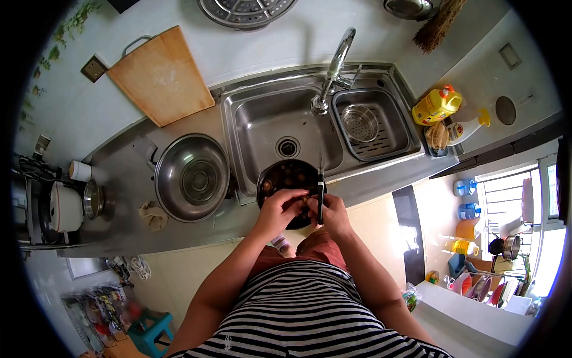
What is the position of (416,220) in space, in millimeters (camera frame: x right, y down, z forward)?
(1132, 361, 1358)

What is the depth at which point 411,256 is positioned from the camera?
1.292m

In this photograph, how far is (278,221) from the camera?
362 mm

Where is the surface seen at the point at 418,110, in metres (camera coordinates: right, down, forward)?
(0.532, -0.295, 0.594)

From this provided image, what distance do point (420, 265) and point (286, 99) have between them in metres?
1.793

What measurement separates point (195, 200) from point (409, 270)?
1746mm

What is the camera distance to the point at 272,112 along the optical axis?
0.804 m

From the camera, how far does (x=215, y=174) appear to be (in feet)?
1.842

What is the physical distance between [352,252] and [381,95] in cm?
77.0

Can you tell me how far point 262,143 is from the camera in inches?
30.91

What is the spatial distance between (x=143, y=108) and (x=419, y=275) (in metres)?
2.268

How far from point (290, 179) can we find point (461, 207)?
220.4 cm

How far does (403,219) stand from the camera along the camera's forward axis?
134.2 centimetres

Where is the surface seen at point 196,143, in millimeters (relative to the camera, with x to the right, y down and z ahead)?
(-310, -119, 533)

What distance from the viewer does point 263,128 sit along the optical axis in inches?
31.36

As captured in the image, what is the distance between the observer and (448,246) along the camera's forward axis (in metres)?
1.444

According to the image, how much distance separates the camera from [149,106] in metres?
0.450

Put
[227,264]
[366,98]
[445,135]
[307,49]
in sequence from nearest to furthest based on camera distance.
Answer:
[227,264] → [307,49] → [445,135] → [366,98]

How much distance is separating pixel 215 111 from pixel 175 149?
21.1 centimetres

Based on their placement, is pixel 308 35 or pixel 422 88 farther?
pixel 422 88

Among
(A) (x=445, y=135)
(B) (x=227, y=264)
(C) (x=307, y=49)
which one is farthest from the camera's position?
(A) (x=445, y=135)

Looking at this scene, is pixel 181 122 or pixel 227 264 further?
pixel 181 122

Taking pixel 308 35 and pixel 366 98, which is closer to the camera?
pixel 308 35
